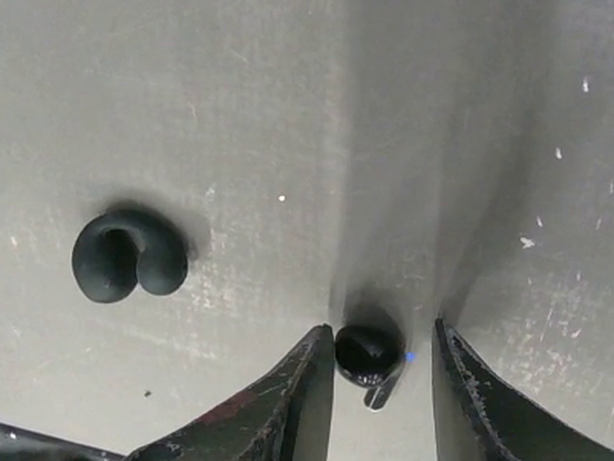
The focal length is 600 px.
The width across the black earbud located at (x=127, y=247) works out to 1 in.
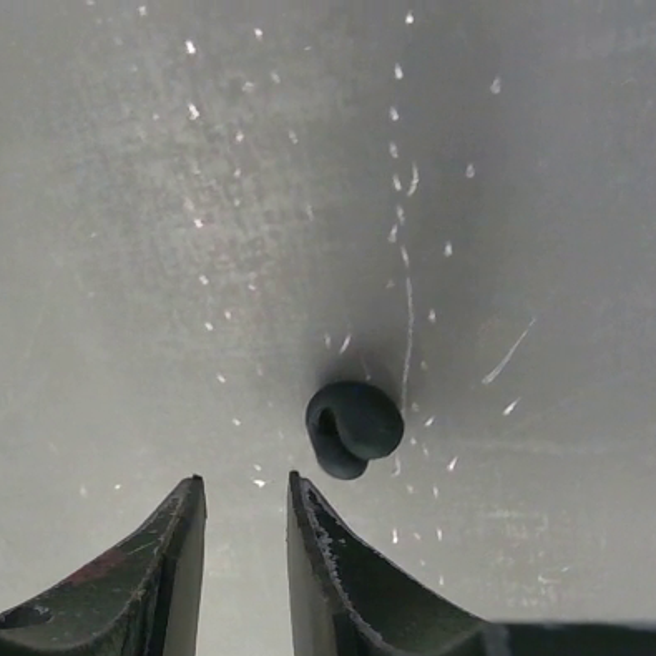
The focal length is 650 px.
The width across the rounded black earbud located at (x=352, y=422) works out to 1 in.
